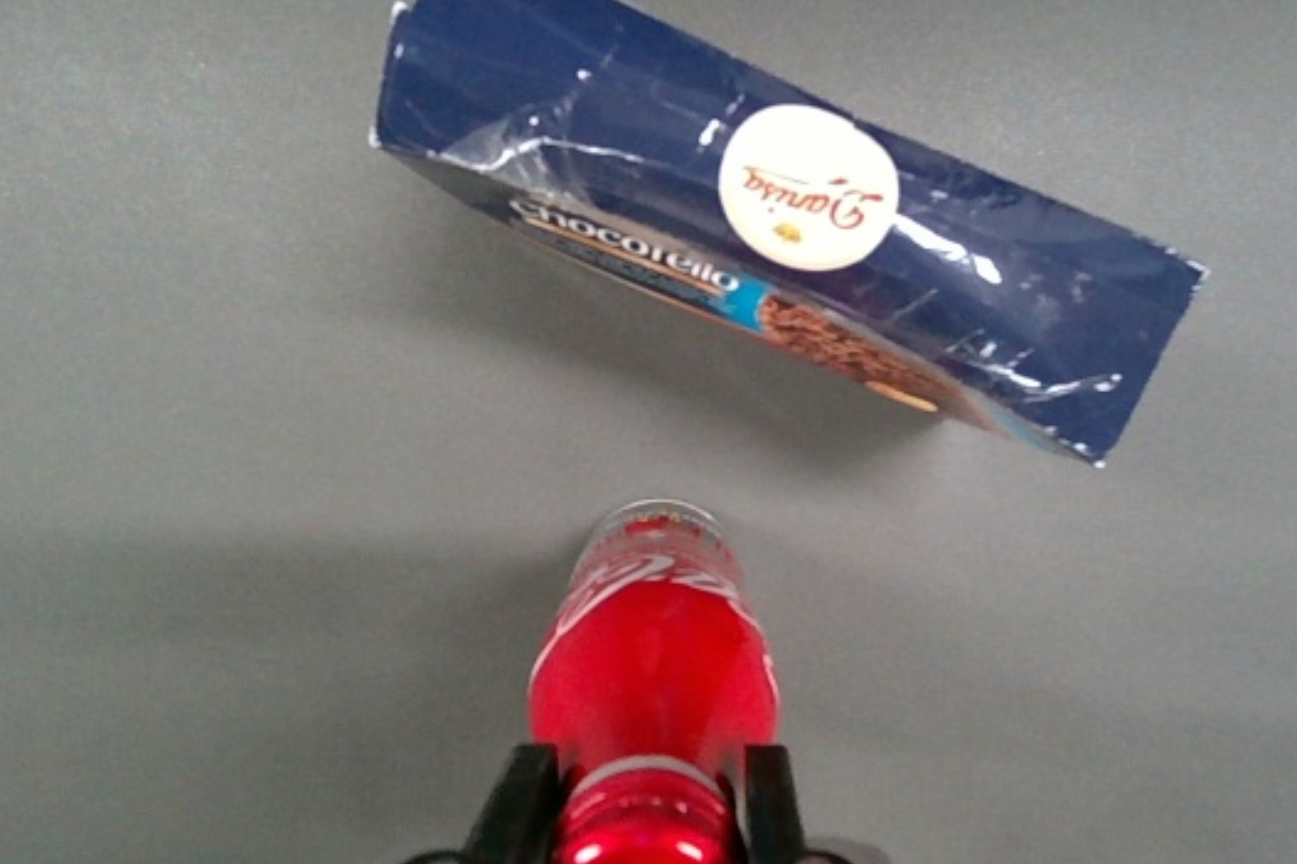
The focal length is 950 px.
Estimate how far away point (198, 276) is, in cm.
29.0
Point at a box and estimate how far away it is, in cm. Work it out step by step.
Location: (798, 254)
Opposite edges: (391, 31), (1145, 382)
Size in pixels = √((1145 − 391)² + (382 − 31)²) = 832 px
True size ≈ 15.2 cm
Depth = focal length × true size / size in pixels = 950 × 15.2 / 832 = 17.4 cm
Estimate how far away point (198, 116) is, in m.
0.284
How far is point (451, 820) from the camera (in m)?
0.314
